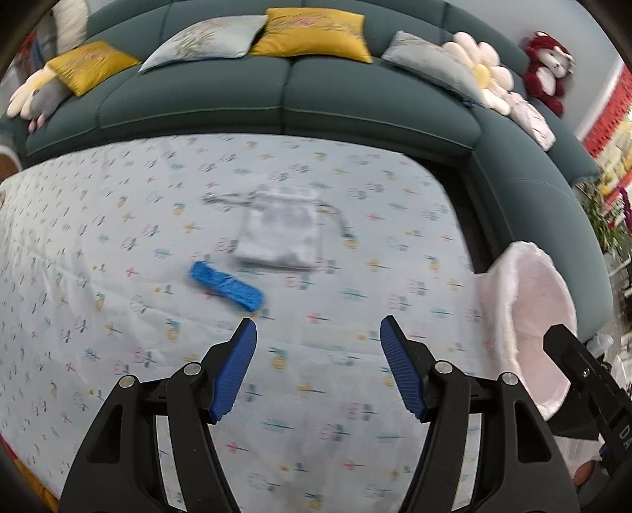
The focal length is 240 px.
Relative to the camera, is the grey drawstring pouch at pixel (279, 234) nearer than the crumpled blue wrapper at pixel (226, 286)? Reply YES or NO.

NO

Relative to the camera, is the teal corner sofa at pixel (284, 91) nearer than the patterned tablecloth at pixel (119, 237)? Reply YES or NO.

NO

Relative to the camera, is point (159, 405) nearer than point (307, 422)? Reply YES or NO.

YES

